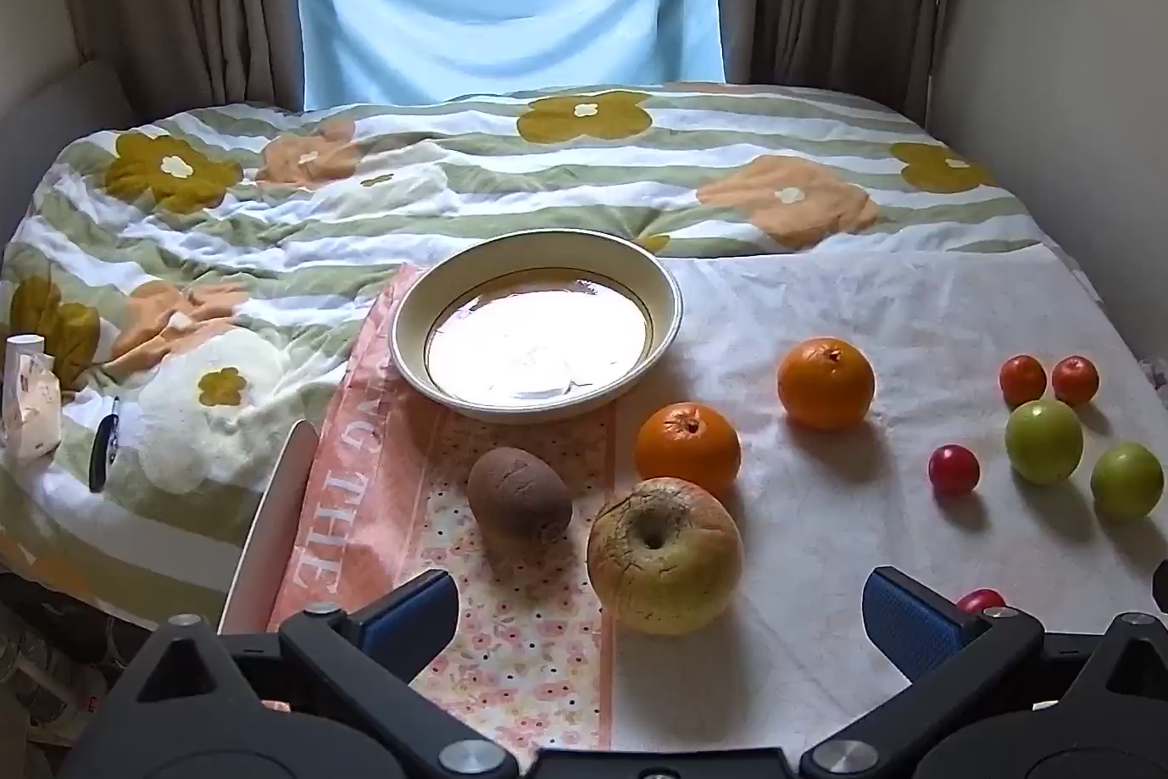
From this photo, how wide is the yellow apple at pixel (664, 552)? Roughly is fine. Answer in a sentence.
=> That'd be about 7 cm.
